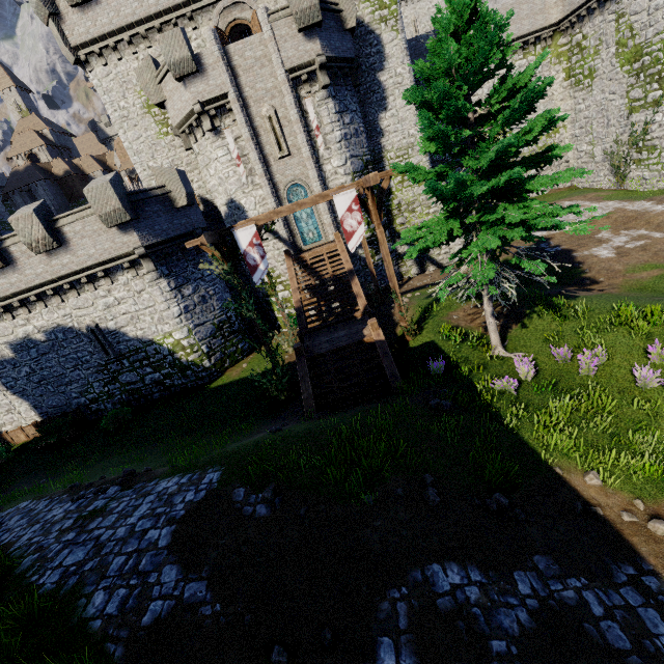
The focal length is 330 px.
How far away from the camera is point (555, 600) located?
5082mm

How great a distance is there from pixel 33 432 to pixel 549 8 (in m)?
49.2

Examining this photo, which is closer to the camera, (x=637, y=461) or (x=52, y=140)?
(x=637, y=461)

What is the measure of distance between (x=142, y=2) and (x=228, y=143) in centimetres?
950

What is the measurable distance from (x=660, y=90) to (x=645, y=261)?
52.0ft

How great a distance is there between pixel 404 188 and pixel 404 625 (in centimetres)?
2456

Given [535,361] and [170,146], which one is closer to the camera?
[535,361]

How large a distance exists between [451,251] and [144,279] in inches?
799

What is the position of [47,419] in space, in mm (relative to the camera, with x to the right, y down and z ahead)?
(-17706, 5450, 20641)

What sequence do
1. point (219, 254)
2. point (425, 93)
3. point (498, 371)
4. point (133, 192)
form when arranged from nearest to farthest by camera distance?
point (425, 93) → point (498, 371) → point (219, 254) → point (133, 192)

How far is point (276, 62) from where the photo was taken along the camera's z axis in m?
17.8

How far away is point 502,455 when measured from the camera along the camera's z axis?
7.46 m

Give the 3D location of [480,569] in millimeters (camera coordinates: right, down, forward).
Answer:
(2449, 3899, 5461)

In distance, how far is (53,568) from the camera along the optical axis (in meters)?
6.05

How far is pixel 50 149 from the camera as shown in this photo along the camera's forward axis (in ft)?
182

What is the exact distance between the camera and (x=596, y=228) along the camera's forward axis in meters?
20.9

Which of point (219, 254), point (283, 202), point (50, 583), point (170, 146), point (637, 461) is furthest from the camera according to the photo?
point (170, 146)

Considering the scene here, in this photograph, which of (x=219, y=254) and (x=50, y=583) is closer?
(x=50, y=583)

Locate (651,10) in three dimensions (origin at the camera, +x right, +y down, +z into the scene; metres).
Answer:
(20.34, -20.48, 21.17)

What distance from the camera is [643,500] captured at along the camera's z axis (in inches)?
257

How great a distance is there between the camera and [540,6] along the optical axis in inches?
1061

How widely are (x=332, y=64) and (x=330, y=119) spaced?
268 cm

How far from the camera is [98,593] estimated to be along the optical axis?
540cm
